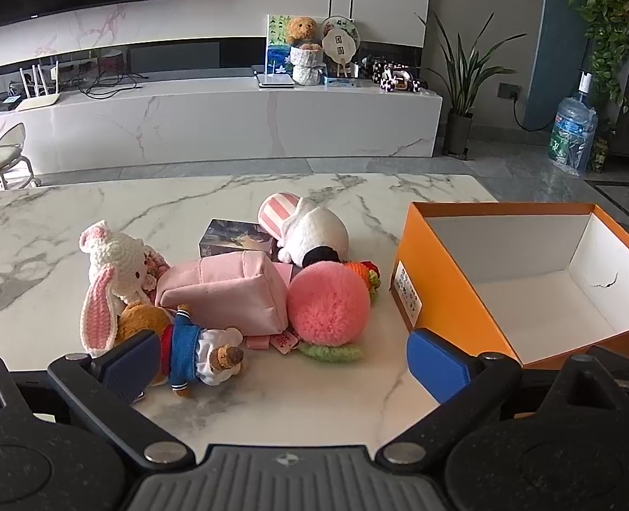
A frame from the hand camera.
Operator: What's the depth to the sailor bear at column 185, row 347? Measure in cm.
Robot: 31.1 centimeters
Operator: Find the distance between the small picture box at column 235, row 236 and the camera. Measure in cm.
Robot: 48.9 centimeters
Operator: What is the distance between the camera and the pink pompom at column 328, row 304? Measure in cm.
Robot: 34.9 centimeters
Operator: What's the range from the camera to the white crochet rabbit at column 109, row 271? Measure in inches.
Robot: 12.4 inches
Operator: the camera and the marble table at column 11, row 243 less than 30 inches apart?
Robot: yes
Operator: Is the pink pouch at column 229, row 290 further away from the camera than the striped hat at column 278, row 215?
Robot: no
